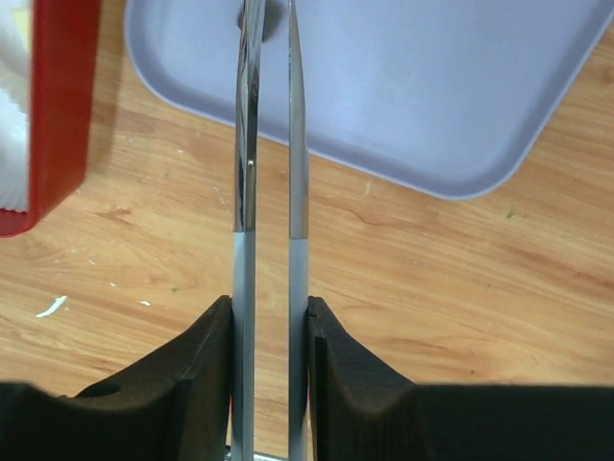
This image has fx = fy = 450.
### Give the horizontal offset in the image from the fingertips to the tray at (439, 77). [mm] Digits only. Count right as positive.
+85

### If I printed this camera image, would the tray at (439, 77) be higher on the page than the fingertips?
yes

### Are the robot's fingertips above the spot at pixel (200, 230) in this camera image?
no

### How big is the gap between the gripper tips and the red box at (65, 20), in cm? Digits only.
16.0

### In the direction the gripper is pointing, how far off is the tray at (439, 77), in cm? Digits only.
14.1

